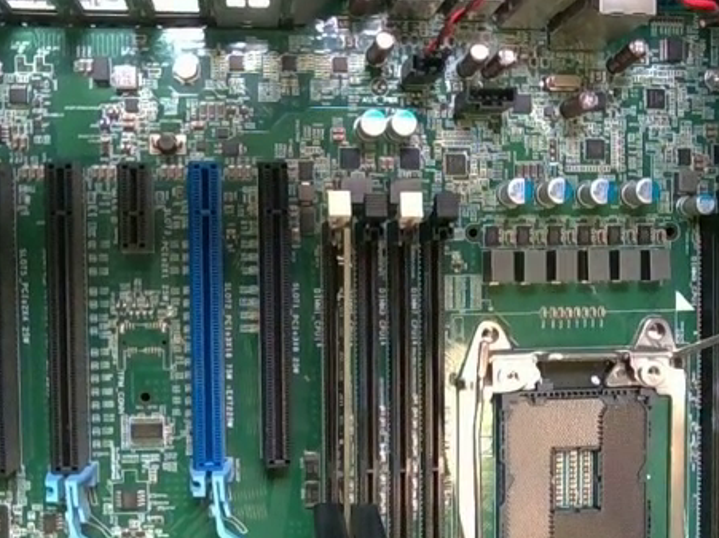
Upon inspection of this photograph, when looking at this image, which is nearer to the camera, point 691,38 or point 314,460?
point 314,460

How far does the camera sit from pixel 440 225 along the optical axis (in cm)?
19.0

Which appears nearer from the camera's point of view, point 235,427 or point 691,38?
point 235,427

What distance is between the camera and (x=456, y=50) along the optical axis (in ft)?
0.667

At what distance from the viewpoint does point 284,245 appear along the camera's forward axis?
7.51 inches

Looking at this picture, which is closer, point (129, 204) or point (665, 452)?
point (129, 204)

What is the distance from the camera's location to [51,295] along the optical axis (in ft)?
0.589

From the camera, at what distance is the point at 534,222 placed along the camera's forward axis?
0.682ft

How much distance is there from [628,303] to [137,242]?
0.158m

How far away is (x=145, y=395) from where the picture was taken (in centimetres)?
18.6

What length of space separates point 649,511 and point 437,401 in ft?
0.268

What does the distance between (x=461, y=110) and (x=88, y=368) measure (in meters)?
0.141

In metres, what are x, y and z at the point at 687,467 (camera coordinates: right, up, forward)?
(0.109, -0.066, 0.216)

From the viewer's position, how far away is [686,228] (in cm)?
21.7

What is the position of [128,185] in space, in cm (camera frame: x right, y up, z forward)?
(-6.8, 2.5, 17.9)

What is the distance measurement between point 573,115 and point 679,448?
0.115 m

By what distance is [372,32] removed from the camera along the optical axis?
0.199 meters

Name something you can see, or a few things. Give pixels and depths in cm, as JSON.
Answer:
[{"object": "square silver processor socket", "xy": [581, 456], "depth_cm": 20.8}]
